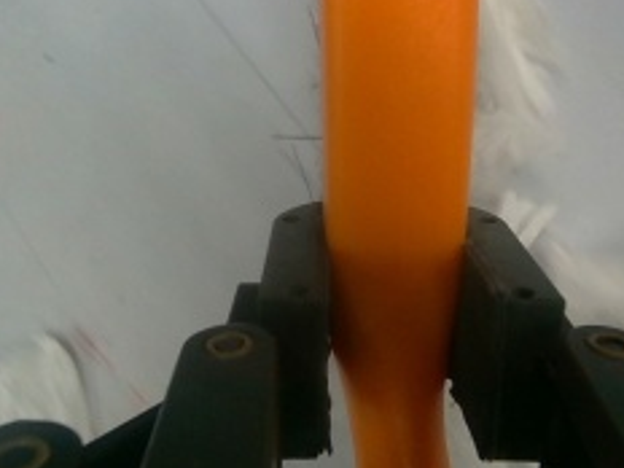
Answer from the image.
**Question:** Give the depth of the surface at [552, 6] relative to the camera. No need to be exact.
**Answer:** 14 centimetres

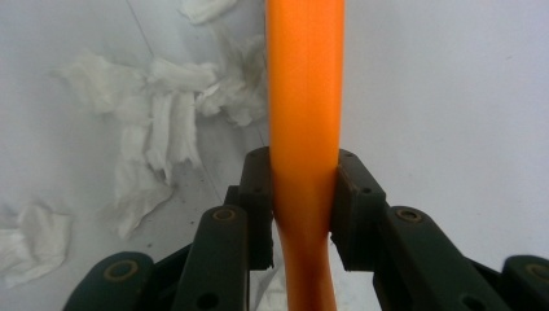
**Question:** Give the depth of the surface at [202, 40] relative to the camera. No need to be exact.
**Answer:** 15 centimetres

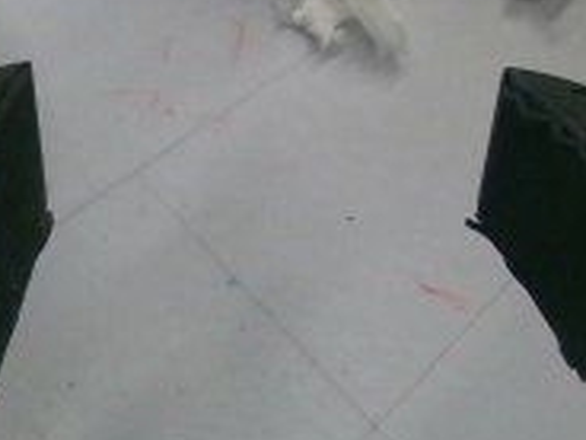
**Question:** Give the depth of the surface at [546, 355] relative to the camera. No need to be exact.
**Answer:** 19 centimetres

